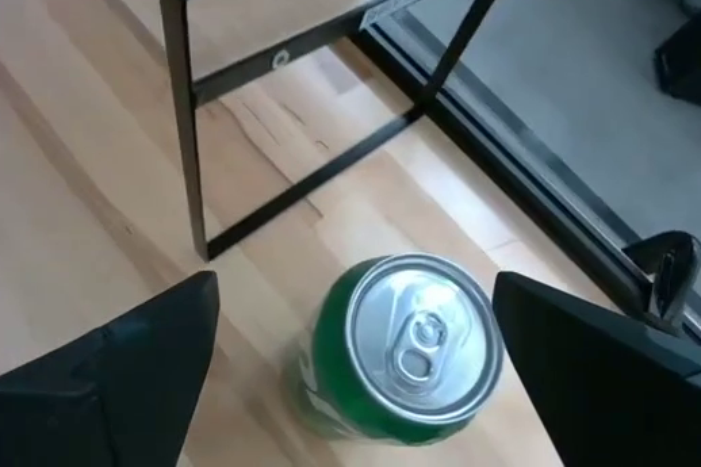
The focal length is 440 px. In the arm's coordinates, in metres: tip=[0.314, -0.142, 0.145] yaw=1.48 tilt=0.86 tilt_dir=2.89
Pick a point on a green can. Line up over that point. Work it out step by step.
Green can: pixel (393, 371)
Where the gripper would land: (342, 323)
Offset right in the image ≈ 0.015 m
Offset up in the image ≈ -0.014 m
Image right, in the arm's axes = (cos(yaw), sin(yaw)) = (cos(1.48), sin(1.48)) = (0.091, 0.996)
Image up, in the arm's axes = (-sin(yaw), cos(yaw)) = (-0.996, 0.091)
Move = offset right * image right + offset up * image up = 0.015 * (0.091, 0.996) + (-0.014) * (-0.996, 0.091) = (0.015, 0.014) m
New position = tip + move = (0.314, -0.142) + (0.015, 0.014) = (0.329, -0.128) m
Length of the move = sqrt(0.015^2 + 0.014^2) = 0.021 m
Lined up before moving (within 0.02 m)? 0.021 >= 0.02, so no
